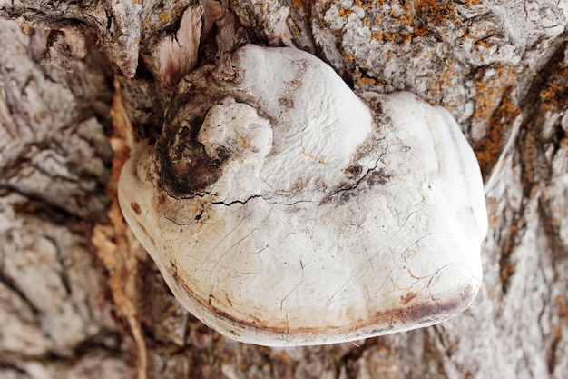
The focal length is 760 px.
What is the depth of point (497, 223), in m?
0.422
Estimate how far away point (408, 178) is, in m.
0.323
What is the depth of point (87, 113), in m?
0.437
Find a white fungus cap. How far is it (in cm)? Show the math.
Position in the image: (307, 204)
Edge pixels: (127, 163), (478, 244)
Apparent size = √((478 - 127)² + (244 - 163)²) = 360 px
Physical size ≈ 15.0 cm
Distance = focal length × physical size / apparent size = 760 × 15.0 / 360 = 31.7 cm
